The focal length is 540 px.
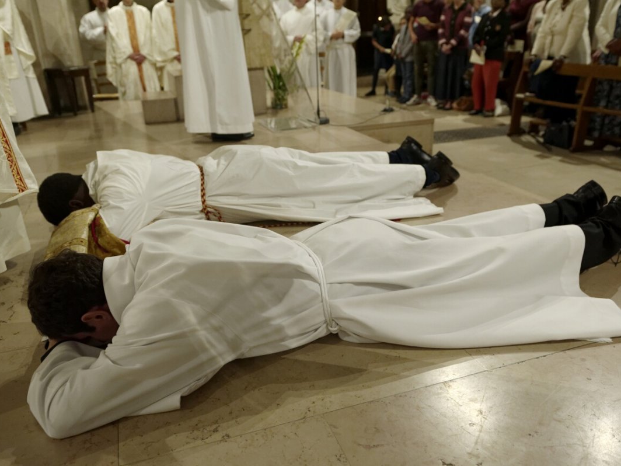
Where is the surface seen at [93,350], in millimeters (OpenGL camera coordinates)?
(-757, -411, -1892)

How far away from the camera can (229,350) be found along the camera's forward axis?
1.84 m

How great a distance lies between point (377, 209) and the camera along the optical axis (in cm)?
338

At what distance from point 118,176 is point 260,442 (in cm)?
180

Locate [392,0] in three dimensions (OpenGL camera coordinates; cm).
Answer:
(170, 482, -1120)

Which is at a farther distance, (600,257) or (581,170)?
(581,170)

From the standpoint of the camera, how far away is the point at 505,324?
6.76ft

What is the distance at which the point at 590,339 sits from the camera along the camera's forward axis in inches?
81.3

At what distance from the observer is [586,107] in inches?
212

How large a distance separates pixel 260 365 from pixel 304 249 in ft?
1.55

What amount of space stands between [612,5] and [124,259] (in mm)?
5700

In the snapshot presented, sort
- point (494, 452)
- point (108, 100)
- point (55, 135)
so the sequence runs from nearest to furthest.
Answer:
1. point (494, 452)
2. point (55, 135)
3. point (108, 100)

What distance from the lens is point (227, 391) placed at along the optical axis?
6.29 feet

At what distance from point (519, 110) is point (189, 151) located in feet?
13.0

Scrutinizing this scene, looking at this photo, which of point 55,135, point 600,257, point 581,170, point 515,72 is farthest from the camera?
point 515,72

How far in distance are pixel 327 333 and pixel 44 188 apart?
181 centimetres

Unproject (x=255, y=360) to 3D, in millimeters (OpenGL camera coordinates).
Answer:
(-209, -488, -2066)

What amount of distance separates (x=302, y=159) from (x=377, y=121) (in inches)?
90.1

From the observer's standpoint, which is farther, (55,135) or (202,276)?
(55,135)

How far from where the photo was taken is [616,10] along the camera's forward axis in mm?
5344

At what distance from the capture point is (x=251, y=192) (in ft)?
10.7

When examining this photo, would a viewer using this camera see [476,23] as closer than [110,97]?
Yes

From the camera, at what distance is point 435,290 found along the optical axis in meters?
2.02
